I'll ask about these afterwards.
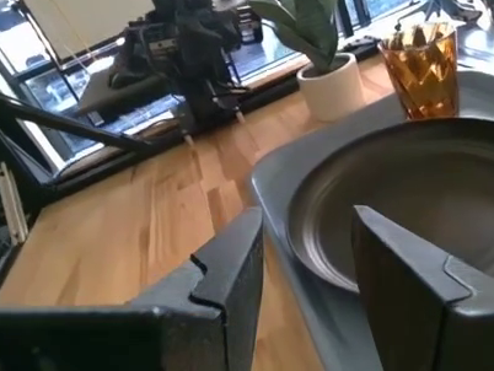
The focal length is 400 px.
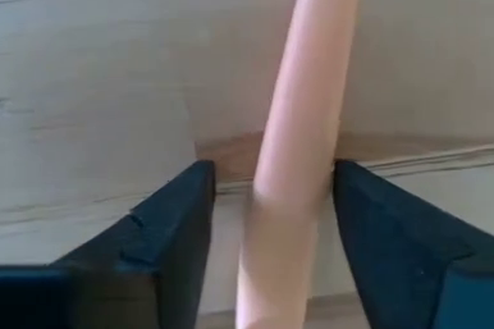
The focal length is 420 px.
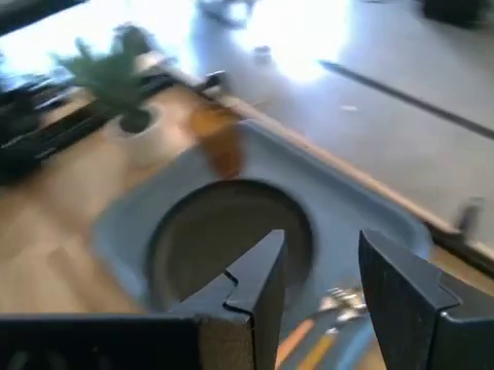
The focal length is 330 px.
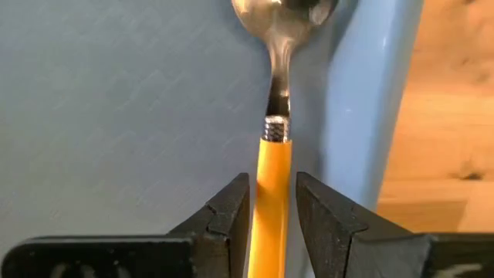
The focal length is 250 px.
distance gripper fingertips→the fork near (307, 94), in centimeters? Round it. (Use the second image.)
3cm
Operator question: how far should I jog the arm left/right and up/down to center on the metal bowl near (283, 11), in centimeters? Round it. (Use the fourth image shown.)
0cm to the right, then 7cm up
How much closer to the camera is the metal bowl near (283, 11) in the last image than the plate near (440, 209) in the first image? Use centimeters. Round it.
29cm
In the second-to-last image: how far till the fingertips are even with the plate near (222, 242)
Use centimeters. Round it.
36cm
